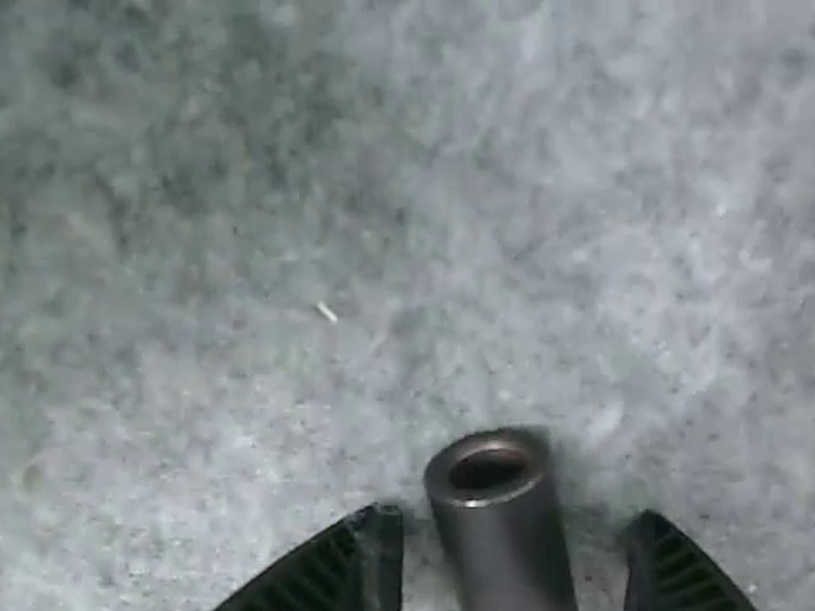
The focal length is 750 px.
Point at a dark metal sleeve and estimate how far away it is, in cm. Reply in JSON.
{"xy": [503, 571], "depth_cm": 10.6}
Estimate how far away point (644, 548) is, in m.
0.11
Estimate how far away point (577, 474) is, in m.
0.11
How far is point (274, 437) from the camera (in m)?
0.11
